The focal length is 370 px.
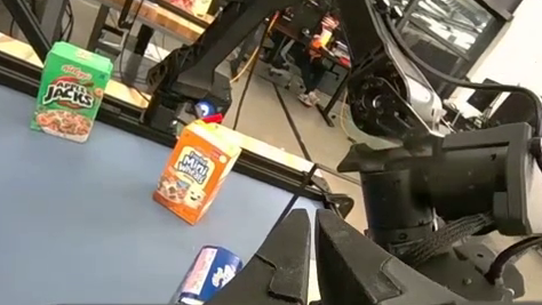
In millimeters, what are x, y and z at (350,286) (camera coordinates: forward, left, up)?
(69, -15, -26)

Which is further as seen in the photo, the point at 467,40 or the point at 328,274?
the point at 467,40

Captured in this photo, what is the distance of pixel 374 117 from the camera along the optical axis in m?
0.30

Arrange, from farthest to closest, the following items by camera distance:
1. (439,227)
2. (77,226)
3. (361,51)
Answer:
(77,226)
(361,51)
(439,227)

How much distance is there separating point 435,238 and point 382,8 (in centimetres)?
21.7

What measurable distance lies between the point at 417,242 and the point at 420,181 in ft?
0.16

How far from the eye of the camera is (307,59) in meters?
4.28

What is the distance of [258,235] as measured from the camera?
57.5 cm

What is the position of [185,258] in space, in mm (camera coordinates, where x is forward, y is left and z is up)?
(460, 106, -133)

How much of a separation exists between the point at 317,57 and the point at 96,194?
13.187 ft

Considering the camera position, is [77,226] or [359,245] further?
[77,226]

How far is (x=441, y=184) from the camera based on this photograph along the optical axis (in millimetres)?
270

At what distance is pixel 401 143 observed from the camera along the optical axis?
0.954 feet

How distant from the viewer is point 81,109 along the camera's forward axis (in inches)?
21.42

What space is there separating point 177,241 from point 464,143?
0.36 meters

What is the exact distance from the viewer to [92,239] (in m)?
0.42

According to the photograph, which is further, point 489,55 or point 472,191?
point 489,55

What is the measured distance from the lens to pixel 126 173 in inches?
21.66

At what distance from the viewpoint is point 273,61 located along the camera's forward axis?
14.174 feet

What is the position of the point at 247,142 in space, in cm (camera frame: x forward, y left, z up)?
(84.3, 5.2, 2.2)

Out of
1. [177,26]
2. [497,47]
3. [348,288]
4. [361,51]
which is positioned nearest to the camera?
[348,288]

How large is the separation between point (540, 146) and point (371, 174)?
0.387 feet

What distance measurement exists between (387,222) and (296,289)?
0.829 feet
